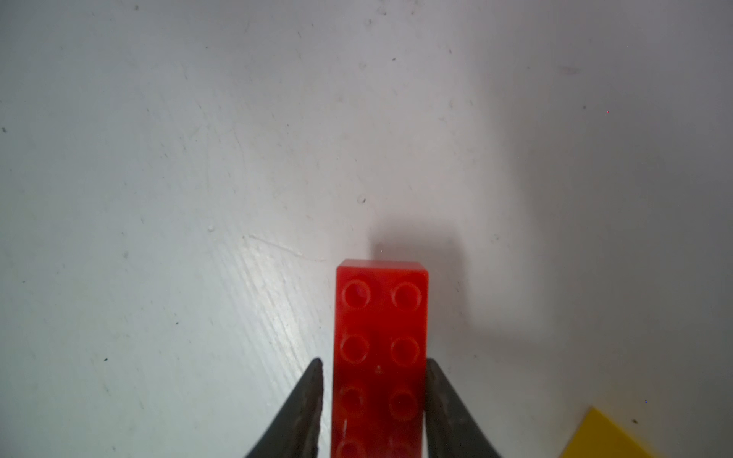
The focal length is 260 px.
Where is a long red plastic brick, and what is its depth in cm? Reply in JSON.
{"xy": [380, 288], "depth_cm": 8.2}
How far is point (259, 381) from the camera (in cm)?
12.6
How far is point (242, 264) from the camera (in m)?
0.12
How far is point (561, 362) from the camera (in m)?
0.12
